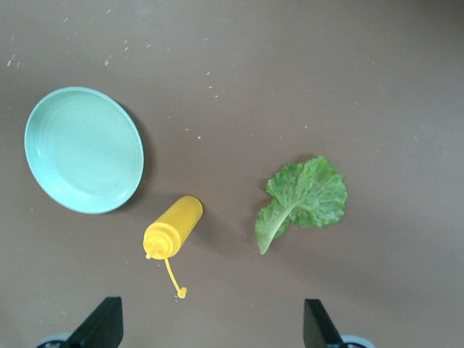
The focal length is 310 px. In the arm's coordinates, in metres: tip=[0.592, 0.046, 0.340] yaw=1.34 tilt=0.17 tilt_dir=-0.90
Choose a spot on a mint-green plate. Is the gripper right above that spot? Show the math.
Mint-green plate: pixel (84, 150)
Going straight down, the gripper lands at: (250, 177)
Error right in the picture ≈ -0.271 m
Error up in the picture ≈ 0.044 m
Picture right, in the arm's axes = (cos(yaw), sin(yaw)) = (cos(1.34), sin(1.34)) = (0.229, 0.973)
Picture up, in the arm's axes = (-sin(yaw), cos(yaw)) = (-0.973, 0.229)
Move = error right × picture right + error up × picture up = -0.271 × (0.229, 0.973) + 0.044 × (-0.973, 0.229) = (-0.105, -0.254) m
New position = tip + move = (0.592, 0.046) + (-0.105, -0.254) = (0.487, -0.208) m
Distance to move = √((-0.105)² + (-0.254)²) = 0.275 m
Lined up (within 0.02 m)? 0.275 ≥ 0.02, so no
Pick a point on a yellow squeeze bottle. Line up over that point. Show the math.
Yellow squeeze bottle: pixel (166, 235)
Going straight down, the gripper lands at: (250, 177)
Error right in the picture ≈ -0.094 m
Error up in the picture ≈ -0.043 m
Picture right, in the arm's axes = (cos(yaw), sin(yaw)) = (cos(1.34), sin(1.34)) = (0.229, 0.973)
Picture up, in the arm's axes = (-sin(yaw), cos(yaw)) = (-0.973, 0.229)
Move = error right × picture right + error up × picture up = -0.094 × (0.229, 0.973) + (-0.043) × (-0.973, 0.229) = (0.020, -0.101) m
New position = tip + move = (0.592, 0.046) + (0.020, -0.101) = (0.612, -0.055) m
Distance to move = √(0.020² + (-0.101)²) = 0.103 m
Lined up before moving (within 0.02 m)? 0.103 ≥ 0.02, so no
